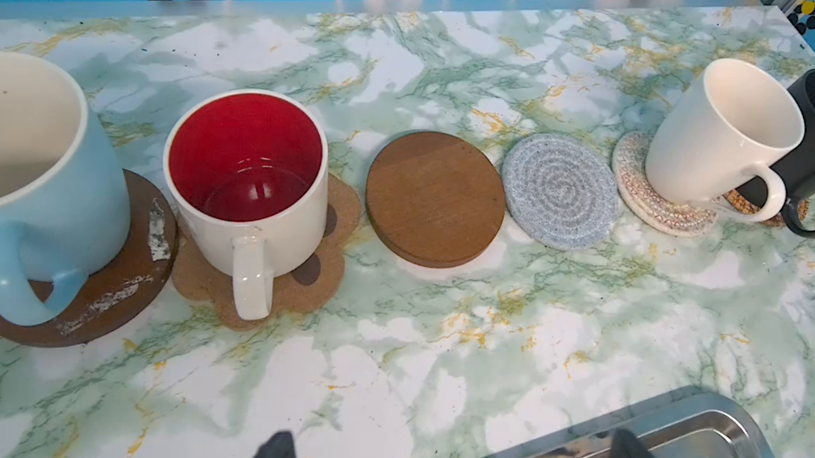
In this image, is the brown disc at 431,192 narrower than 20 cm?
yes
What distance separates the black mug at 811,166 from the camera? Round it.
40 cm
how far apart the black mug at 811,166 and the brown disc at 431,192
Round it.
31 cm
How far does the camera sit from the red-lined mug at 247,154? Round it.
32 cm
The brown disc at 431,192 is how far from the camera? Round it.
37 cm
